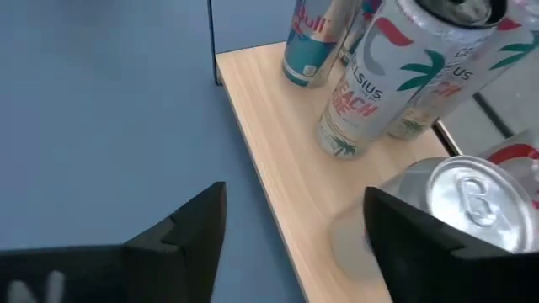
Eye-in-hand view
Input: Which way does the silver Diet Coke can near <457, 188> have to go in the picture to reach the silver-and-red can near <514, 41>? Up or down?
(a) down
(b) up
Output: (b)
Input: Quick check: is the silver Diet Coke can near <457, 188> to the right of the end effector?
(a) Yes
(b) No
Output: (a)
Input: On which side of the silver-and-red can near <514, 41> does the gripper appear in the picture, right or left?
(a) right
(b) left
Output: (b)
